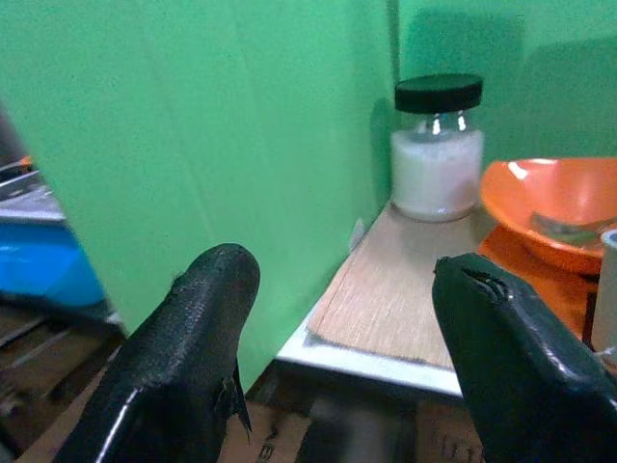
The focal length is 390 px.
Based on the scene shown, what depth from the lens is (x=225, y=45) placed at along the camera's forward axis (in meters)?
0.237

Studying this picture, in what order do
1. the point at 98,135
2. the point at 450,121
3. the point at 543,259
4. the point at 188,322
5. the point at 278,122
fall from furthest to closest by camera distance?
1. the point at 450,121
2. the point at 543,259
3. the point at 278,122
4. the point at 98,135
5. the point at 188,322

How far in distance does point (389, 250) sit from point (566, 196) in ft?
0.620

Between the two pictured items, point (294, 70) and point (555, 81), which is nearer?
point (294, 70)

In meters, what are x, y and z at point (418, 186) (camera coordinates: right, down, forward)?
(0.122, -0.052, 0.447)

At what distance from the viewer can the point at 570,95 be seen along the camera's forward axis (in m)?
0.439

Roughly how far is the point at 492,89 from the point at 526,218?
170 mm

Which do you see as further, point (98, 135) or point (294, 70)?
point (294, 70)

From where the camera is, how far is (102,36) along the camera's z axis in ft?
0.572

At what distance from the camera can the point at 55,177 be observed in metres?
0.168

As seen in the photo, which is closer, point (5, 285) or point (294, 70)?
point (294, 70)

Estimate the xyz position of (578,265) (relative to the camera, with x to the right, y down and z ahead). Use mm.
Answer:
(211, 26, 307)

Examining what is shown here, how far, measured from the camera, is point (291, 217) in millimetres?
322

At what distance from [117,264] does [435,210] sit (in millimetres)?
352

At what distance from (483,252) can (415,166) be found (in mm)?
122

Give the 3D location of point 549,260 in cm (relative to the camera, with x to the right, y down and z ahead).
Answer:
(20.3, 2.5, 33.3)

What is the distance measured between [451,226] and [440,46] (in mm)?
214

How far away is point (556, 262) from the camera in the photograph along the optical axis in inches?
12.79

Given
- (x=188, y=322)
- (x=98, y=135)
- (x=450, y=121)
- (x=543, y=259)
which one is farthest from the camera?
(x=450, y=121)

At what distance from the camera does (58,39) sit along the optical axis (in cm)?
16.0

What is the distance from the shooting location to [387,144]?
0.485 metres

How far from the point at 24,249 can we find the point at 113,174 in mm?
267

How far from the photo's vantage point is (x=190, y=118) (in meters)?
0.222
